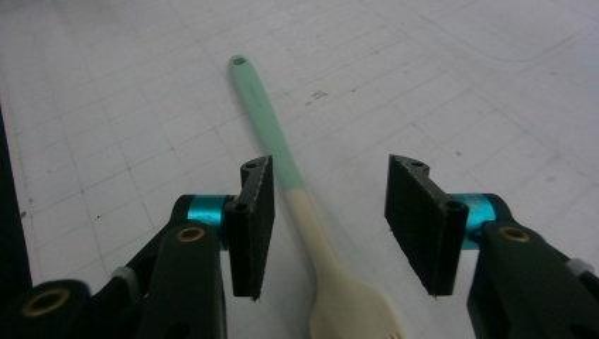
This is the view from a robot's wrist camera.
**Question:** Judging by the image, how wide do you think the mint-green handle is? Reply in plain English.
**Answer:** Somewhere near 1.3 cm.

**Question:** How far is the mint-green handle from where the picture was taken? Reply in plain English.
**Answer:** Somewhere near 18.3 cm.

